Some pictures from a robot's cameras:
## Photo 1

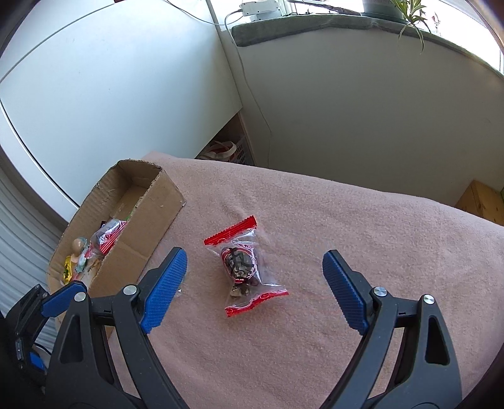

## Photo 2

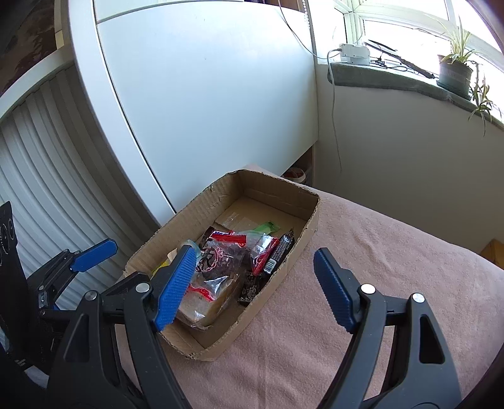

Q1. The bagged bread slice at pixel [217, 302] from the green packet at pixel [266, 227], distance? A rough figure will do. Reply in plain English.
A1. The distance of the bagged bread slice at pixel [217, 302] from the green packet at pixel [266, 227] is about 143 mm.

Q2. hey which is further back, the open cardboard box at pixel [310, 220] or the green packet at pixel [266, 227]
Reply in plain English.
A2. Depth comparison of the open cardboard box at pixel [310, 220] and the green packet at pixel [266, 227]: the farther is the green packet.

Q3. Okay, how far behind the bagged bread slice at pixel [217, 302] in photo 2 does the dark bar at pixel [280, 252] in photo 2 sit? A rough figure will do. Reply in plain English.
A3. The offset in depth of the dark bar at pixel [280, 252] in photo 2 relative to the bagged bread slice at pixel [217, 302] in photo 2 is 35 mm.

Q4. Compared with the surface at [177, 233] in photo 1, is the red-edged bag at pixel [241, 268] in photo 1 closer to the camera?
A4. Yes

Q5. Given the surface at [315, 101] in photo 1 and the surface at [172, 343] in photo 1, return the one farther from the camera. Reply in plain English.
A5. Of the surface at [315, 101] in photo 1 and the surface at [172, 343] in photo 1, the camera is farther from the surface at [315, 101] in photo 1.

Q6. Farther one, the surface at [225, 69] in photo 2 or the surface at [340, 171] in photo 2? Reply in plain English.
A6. Of the surface at [225, 69] in photo 2 and the surface at [340, 171] in photo 2, the camera is farther from the surface at [340, 171] in photo 2.

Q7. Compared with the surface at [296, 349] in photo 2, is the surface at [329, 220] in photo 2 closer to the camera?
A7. No

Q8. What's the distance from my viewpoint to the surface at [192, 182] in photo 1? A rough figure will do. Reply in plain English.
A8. The range from the camera to the surface at [192, 182] in photo 1 is 283 mm.

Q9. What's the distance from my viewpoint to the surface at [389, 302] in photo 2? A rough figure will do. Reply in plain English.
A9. Relative to the camera, the surface at [389, 302] in photo 2 sits at a depth of 62 mm.

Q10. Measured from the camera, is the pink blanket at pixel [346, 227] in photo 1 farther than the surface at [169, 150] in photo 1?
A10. No

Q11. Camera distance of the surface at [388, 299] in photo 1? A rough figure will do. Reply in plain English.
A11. The z-distance from the camera to the surface at [388, 299] in photo 1 is 60 mm.

